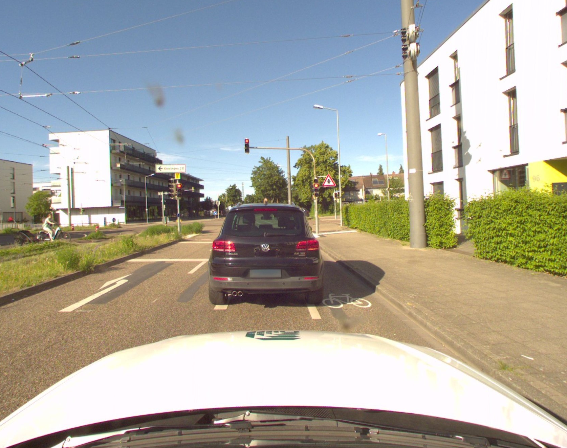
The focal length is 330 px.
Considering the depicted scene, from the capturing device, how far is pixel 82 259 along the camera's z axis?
8126mm

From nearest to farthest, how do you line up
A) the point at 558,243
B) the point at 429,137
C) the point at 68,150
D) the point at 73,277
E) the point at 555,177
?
the point at 558,243
the point at 73,277
the point at 555,177
the point at 429,137
the point at 68,150

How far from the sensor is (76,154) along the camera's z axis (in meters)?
54.7

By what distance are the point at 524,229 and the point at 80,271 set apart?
992cm

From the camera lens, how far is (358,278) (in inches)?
287

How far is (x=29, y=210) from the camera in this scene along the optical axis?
6741 cm

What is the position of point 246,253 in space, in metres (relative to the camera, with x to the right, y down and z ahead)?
(-0.56, 0.43, 4.81)

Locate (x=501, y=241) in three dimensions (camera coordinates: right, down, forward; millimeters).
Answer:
(4931, 375, 7777)

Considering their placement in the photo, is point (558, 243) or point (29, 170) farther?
point (29, 170)

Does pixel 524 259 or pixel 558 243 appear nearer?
pixel 558 243

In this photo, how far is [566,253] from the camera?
6213 mm

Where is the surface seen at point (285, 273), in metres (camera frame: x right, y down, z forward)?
(0.00, 0.69, 4.81)

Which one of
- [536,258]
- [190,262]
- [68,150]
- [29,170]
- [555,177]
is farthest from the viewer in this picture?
[29,170]

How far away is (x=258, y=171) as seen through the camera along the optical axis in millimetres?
68351

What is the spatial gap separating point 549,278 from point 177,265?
327 inches

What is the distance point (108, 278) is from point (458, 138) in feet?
50.4

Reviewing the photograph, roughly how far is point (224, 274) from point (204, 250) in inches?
310

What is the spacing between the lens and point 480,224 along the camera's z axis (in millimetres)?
8391

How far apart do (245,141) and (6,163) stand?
67987 millimetres

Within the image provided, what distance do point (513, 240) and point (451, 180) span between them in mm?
9283

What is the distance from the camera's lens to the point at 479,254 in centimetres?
872

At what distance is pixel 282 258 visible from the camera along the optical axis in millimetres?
4794

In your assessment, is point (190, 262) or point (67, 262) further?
point (190, 262)
